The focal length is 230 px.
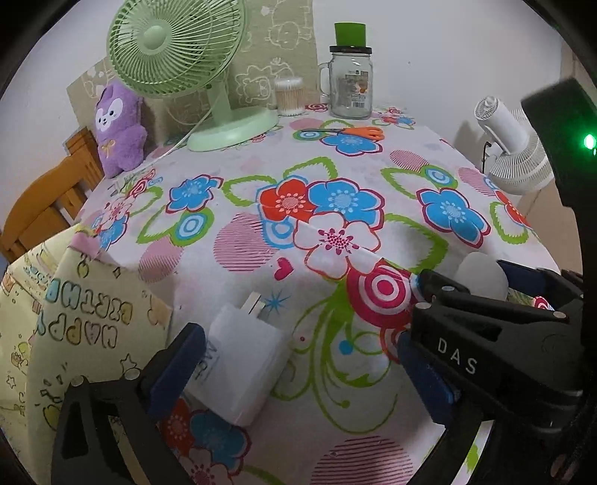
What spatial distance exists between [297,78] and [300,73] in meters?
0.070

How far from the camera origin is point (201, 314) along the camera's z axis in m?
0.149

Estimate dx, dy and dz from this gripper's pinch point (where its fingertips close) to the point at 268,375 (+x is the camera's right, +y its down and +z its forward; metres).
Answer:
(-0.016, 0.022, -0.028)

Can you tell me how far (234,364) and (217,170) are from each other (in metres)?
0.250

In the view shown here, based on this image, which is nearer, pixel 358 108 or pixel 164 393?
pixel 164 393

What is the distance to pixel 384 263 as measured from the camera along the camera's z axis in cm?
16.0

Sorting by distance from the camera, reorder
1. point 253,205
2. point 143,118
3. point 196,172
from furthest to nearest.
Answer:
point 143,118 → point 196,172 → point 253,205

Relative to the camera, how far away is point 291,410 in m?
0.108

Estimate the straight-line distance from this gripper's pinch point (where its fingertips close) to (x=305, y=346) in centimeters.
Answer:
1.7

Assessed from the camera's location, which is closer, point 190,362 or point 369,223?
point 190,362

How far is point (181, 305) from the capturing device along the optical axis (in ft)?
0.506

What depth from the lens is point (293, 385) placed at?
0.117 metres

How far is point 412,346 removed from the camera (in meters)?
0.087

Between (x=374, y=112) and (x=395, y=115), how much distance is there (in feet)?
0.146

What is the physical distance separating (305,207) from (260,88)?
14.96 inches

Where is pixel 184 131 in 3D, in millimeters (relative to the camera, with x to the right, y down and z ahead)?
(-267, -298, 417)

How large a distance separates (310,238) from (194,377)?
130 mm

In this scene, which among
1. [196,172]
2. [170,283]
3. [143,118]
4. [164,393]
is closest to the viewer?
[164,393]

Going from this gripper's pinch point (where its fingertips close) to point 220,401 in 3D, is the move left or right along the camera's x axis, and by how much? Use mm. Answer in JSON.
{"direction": "left", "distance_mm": 39}

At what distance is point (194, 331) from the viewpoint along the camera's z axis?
95 millimetres

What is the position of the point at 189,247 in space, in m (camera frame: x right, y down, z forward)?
(-0.100, -0.012, 0.189)

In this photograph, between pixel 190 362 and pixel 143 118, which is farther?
pixel 143 118

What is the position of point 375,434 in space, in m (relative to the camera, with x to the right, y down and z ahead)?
(0.041, 0.095, 0.094)

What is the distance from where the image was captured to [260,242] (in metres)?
0.184

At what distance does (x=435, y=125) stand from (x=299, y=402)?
0.719m

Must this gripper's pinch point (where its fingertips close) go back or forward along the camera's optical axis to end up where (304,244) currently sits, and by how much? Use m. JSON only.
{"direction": "forward", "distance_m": 0.047}

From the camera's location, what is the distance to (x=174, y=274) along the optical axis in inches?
6.80
